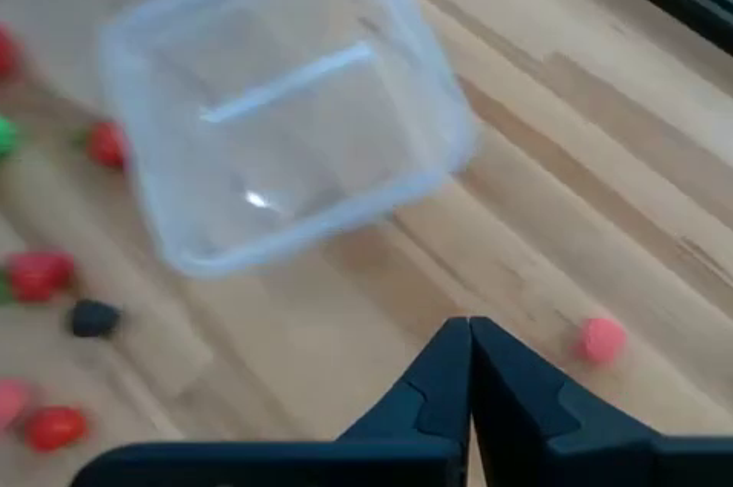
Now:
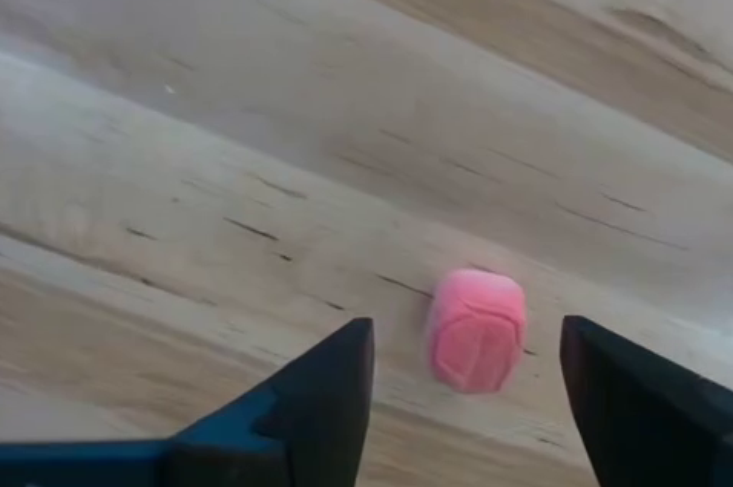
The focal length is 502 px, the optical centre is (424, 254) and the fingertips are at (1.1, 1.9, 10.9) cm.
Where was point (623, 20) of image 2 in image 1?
[688, 245]
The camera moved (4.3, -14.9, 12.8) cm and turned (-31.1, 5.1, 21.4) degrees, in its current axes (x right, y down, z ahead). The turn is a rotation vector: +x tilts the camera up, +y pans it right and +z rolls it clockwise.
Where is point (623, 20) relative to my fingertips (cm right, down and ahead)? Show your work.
Same point in image 1: (688, 245)
Lens distortion: small
Without the rotation = (688, 245) rotated by (31.1, -5.1, -21.4) degrees = (605, -164)
Disparity in y = -164 - 20 = -184 px
Pixels from centre = -164 - 254 = -418 px
Depth = (focal length × move down - pixels from centre × move ahead) / disparity = (502 × (-14.9) - (-418) × 12.8) / (-184) = (-7479.8 - (-5350.4)) / (-184) = -2129.4 / (-184) = 11.6 cm
Right of the camera = (x - centre x) × depth / focal length = (623 - 424) × 11.6 / 502 = 4.6 cm
Down from the camera = (y - centre y) × depth / focal length = (20 - 254) × 11.6 / 502 = -5.4 cm
From the fingertips = (right, down, depth) - fingertips = (4.6, -5.4, 11.6) - (1.1, 1.9, 10.9) = (3.5, -7.3, 0.7) cm
Is that point where the fingertips would close? no
